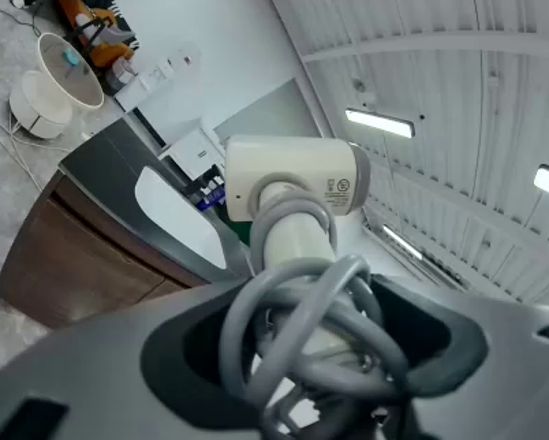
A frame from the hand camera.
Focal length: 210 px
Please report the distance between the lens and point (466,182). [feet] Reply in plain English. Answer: The camera is 5.8 ft from point (466,182).
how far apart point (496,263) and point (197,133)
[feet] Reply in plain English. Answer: The distance is about 15.4 ft.
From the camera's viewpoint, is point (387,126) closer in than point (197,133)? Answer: yes
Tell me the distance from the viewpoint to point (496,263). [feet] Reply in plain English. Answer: It's 6.6 ft away.
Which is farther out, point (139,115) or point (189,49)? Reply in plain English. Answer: Point (139,115) lies farther out.
